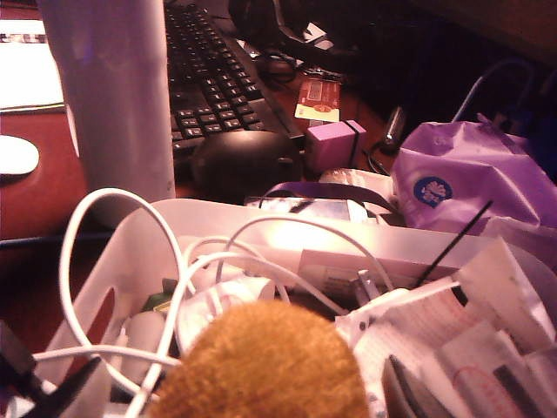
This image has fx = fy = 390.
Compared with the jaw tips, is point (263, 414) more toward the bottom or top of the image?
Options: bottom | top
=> bottom
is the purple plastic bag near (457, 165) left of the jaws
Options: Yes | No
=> No
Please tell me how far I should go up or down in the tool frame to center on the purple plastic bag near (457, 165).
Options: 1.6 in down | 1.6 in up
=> 1.6 in down
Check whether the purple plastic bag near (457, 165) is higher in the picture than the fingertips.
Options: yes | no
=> yes
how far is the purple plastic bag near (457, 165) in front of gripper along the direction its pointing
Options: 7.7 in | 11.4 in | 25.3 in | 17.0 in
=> 7.7 in
